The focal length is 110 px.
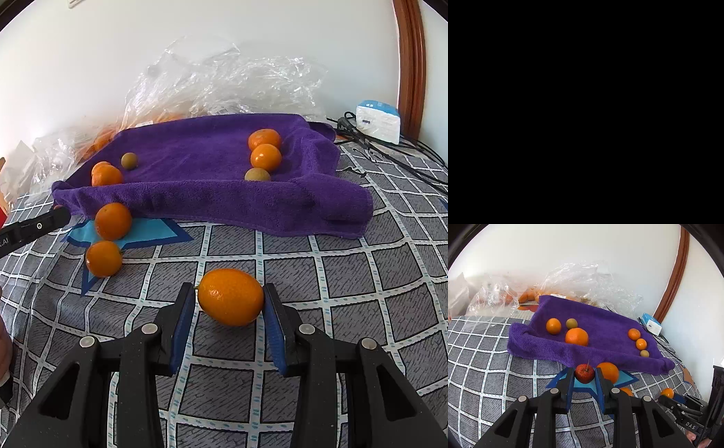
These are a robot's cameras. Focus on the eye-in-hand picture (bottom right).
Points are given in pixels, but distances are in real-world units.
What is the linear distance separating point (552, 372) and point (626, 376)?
0.141 meters

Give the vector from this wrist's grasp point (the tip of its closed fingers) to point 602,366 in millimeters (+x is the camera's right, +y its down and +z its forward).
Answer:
(29, 1, 30)

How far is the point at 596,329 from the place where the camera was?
11.17 inches

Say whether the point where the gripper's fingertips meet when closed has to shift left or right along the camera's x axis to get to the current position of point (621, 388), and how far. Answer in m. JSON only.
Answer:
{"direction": "right", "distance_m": 0.063}

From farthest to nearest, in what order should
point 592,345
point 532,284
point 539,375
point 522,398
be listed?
point 532,284 > point 592,345 > point 539,375 > point 522,398

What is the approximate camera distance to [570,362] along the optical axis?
15.8cm

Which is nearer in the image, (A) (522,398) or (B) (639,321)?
(A) (522,398)

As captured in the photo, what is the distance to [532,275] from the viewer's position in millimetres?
326

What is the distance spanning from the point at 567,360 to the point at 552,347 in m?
0.031

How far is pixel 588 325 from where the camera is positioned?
0.286 meters

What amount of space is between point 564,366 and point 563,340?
0.060 metres

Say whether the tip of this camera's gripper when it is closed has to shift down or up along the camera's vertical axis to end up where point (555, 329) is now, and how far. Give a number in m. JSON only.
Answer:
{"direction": "up", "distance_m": 0.063}

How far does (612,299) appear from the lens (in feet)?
1.322

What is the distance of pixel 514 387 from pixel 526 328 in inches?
3.46

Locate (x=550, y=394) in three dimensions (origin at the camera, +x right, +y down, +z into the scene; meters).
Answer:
(-0.025, 0.038, 0.070)

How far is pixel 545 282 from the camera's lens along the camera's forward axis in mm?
315

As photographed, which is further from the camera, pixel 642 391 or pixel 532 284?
pixel 532 284

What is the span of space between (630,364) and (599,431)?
0.446 feet

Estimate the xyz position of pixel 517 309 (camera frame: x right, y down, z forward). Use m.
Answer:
(-0.195, -0.098, 0.252)

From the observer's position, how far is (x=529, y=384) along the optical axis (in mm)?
125

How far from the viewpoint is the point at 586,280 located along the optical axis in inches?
14.29

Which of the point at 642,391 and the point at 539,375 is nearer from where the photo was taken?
the point at 539,375

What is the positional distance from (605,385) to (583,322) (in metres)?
0.226

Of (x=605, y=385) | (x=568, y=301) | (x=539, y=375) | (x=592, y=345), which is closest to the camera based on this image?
(x=605, y=385)

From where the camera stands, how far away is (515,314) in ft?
0.770

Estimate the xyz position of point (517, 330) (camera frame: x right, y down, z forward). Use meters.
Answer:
(-0.103, -0.021, 0.139)

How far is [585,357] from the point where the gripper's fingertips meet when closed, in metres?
0.037
